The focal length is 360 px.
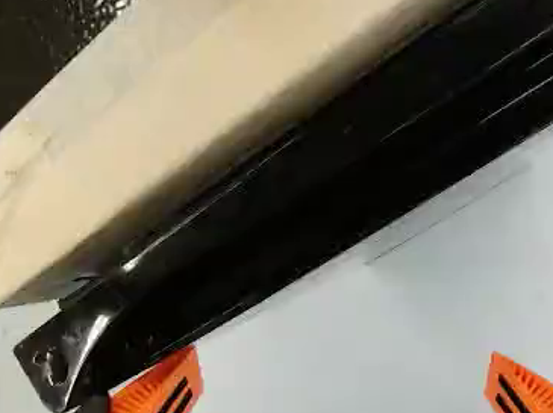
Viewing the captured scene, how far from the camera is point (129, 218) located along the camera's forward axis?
146mm

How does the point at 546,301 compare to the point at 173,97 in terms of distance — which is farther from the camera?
the point at 546,301

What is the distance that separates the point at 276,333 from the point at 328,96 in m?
0.860

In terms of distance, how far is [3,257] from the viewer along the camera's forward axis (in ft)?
0.529

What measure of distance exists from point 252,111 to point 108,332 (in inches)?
4.52

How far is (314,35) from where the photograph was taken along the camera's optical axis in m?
0.124

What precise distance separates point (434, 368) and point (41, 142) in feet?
2.838

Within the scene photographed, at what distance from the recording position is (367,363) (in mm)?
821

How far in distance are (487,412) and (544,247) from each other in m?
0.420

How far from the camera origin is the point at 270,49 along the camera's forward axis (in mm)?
129

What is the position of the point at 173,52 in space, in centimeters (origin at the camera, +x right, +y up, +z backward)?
(-3.3, 5.0, -14.2)

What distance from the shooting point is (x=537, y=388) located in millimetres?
117

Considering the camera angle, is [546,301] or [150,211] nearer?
[150,211]

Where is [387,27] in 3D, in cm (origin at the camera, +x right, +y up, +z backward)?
(3.5, 5.4, -11.9)

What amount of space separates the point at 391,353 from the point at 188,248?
2.608 ft

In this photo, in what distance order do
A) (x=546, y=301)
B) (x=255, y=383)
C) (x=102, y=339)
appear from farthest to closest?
1. (x=255, y=383)
2. (x=546, y=301)
3. (x=102, y=339)

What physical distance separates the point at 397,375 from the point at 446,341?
5.79 inches

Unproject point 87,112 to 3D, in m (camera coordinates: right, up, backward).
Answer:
(-0.066, 0.032, -0.153)

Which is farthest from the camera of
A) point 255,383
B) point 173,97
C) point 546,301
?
point 255,383

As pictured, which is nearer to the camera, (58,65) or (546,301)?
(58,65)

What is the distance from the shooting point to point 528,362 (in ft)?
2.335

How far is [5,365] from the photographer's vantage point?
1218mm

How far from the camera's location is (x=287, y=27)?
0.418 ft
